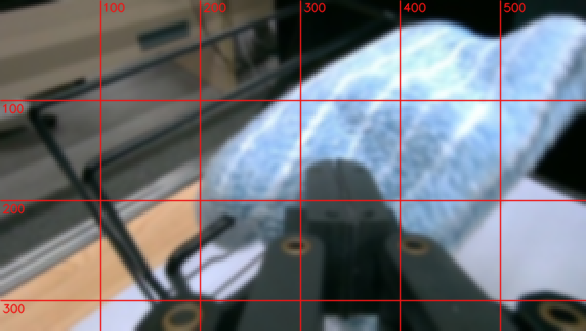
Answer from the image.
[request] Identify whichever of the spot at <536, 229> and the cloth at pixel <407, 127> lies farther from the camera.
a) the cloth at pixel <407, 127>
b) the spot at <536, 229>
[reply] b
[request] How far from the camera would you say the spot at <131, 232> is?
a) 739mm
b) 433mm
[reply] b
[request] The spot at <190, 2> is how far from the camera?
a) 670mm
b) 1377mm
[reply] b
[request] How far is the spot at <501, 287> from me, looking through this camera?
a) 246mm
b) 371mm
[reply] b
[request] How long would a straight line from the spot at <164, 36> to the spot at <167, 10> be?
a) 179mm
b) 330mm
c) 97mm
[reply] c
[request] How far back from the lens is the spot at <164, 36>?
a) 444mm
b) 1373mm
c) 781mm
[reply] b
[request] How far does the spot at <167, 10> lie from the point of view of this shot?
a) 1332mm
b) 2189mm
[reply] a
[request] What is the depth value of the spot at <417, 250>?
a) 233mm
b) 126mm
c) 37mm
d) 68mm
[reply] d
